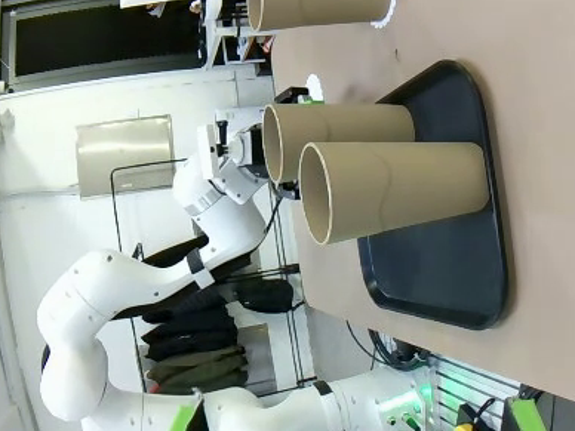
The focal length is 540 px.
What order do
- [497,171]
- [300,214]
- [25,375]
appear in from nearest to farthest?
[497,171]
[300,214]
[25,375]

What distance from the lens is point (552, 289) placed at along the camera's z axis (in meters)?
0.395

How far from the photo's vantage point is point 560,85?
1.178 ft

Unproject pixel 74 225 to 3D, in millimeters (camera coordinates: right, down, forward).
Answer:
(-1675, 55, 4029)

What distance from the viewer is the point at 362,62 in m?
0.707

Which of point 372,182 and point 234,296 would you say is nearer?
point 372,182

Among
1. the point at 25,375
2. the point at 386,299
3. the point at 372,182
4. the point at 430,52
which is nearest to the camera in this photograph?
the point at 372,182

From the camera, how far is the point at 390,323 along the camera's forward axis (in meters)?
0.723

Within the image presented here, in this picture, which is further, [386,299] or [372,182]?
[386,299]

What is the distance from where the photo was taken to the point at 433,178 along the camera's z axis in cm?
44.1

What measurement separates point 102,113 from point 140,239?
1053 millimetres

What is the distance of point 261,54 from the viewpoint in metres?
3.853

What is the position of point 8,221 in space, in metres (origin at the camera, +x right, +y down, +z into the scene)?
(-2.220, 0.003, 3.897)

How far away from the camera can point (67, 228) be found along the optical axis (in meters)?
4.015

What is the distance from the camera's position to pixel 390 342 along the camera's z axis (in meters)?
1.011

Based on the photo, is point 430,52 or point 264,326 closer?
point 430,52

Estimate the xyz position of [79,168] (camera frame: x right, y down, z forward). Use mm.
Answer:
(-1646, -395, 4051)

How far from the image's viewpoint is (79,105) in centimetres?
407.7

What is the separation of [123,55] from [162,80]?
1.379 ft

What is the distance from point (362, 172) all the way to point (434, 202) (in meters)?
0.075

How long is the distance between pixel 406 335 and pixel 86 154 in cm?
387.6

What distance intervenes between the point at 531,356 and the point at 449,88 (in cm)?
26.7

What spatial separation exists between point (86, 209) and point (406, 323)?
381.5cm
